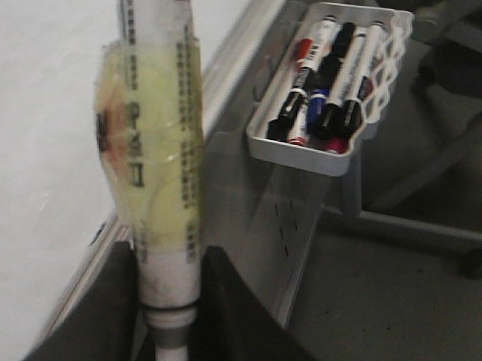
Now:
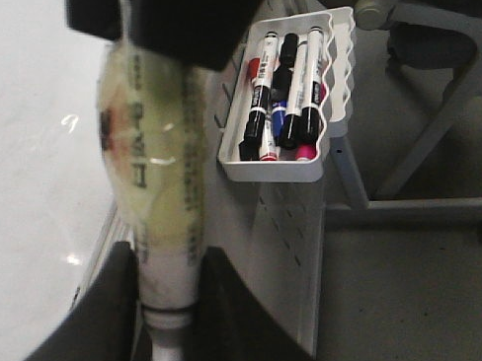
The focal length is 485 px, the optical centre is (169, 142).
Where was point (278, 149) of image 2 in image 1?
[308, 136]
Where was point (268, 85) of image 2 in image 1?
[315, 69]
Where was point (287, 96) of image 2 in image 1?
[331, 85]
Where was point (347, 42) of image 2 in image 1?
[397, 47]
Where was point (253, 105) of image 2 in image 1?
[295, 85]
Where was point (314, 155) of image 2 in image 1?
[344, 150]
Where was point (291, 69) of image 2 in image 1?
[341, 59]
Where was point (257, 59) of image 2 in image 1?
[308, 40]
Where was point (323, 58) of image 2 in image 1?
[377, 55]
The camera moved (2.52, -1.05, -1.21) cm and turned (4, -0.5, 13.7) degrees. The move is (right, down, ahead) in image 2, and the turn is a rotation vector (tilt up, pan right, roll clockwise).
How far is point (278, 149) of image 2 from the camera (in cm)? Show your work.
Same point in image 1: (308, 136)
Lens distortion: small
With the camera's turn undone = (308, 136) rotated by (-4, 0.5, -13.7) degrees = (311, 136)
Parallax in x = 311 − 278 = 33 px
Pixels from centre = 311 − 169 = 142 px
Depth = (focal length × move right − pixels from centre × move ahead) / parallax = (485 × 2.52 − 142 × (-1.21)) / 33 = (1222.2 − (-171.82)) / 33 = 1394.02 / 33 = 42.2 cm
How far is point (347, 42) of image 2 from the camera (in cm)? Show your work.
Same point in image 1: (397, 47)
Lens distortion: small
With the camera's turn undone = (397, 47) rotated by (-4, 0.5, -13.7) degrees = (374, 30)
Parallax in x = 374 − 347 = 27 px
Pixels from centre = 374 − 169 = 205 px
Depth = (focal length × move right − pixels from centre × move ahead) / parallax = (485 × 2.52 − 205 × (-1.21)) / 27 = (1222.2 − (-248.05)) / 27 = 1470.25 / 27 = 54.5 cm
